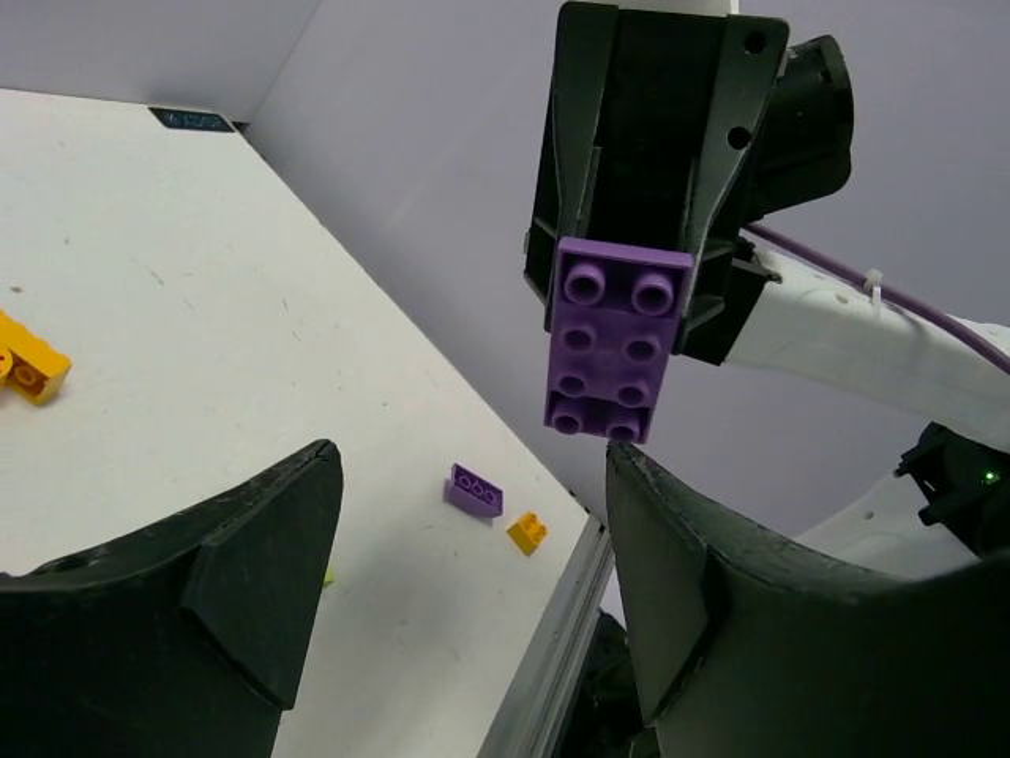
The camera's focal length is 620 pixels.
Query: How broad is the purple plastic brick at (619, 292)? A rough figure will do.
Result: Looks like 0.03 m.
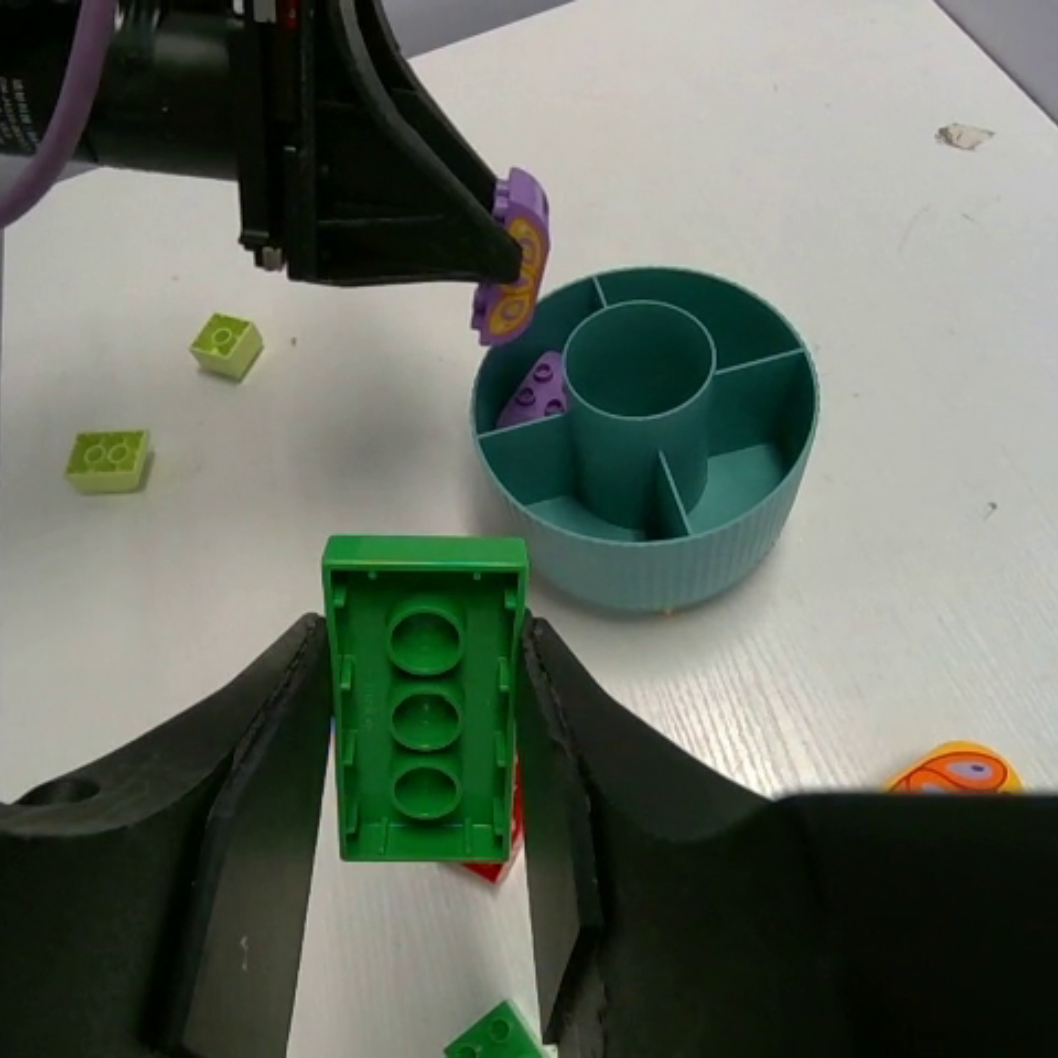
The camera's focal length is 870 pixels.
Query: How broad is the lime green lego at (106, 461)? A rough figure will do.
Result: Looks like 0.04 m.
